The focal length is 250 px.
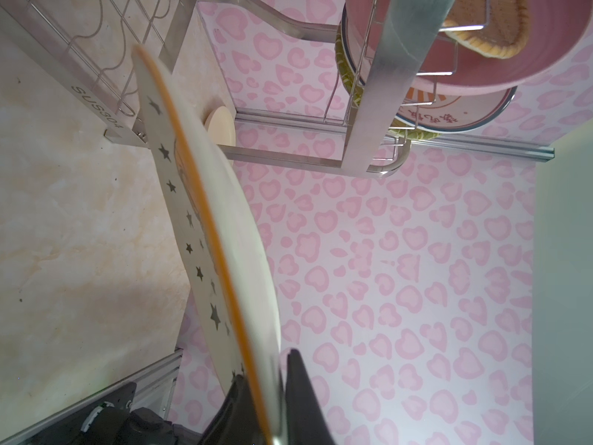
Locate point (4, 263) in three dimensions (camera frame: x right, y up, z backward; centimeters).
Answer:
(-31.0, -4.1, -23.5)

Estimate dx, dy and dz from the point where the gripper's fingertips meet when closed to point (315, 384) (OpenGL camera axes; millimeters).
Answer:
(57, -369, -601)

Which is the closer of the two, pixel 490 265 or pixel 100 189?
pixel 100 189

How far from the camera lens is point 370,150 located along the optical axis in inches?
10.34

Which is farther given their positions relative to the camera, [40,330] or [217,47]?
[217,47]

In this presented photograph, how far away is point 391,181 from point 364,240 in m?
0.200

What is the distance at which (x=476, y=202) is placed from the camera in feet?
2.596

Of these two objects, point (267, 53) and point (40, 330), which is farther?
point (267, 53)

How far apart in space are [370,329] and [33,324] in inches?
28.13

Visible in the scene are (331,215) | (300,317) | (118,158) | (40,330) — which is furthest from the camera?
(331,215)

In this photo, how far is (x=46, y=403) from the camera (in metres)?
0.306

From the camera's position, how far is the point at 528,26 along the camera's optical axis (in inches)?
9.07

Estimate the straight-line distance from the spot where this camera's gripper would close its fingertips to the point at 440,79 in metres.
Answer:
0.227

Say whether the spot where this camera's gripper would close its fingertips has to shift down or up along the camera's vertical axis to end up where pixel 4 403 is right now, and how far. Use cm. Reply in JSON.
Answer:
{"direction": "down", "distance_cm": 14.4}

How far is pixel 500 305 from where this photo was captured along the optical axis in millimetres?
738

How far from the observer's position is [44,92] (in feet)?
0.815

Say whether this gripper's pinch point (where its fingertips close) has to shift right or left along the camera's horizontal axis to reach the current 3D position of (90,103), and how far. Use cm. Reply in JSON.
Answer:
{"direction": "left", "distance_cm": 21.6}

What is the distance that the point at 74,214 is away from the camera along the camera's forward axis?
0.305 m

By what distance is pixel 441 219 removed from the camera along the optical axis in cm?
78.5

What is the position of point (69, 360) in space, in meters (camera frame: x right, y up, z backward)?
(-0.330, -0.187, -0.331)

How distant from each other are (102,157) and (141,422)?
380mm

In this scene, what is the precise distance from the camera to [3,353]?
0.247 m

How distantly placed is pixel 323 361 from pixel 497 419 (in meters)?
0.450

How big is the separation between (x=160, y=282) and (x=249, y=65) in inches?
22.36

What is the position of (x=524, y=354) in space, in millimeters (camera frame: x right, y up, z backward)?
(598, -326, -713)

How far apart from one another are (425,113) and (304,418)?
295mm

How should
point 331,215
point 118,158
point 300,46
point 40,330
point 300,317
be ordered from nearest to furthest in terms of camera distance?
1. point 40,330
2. point 118,158
3. point 300,46
4. point 300,317
5. point 331,215
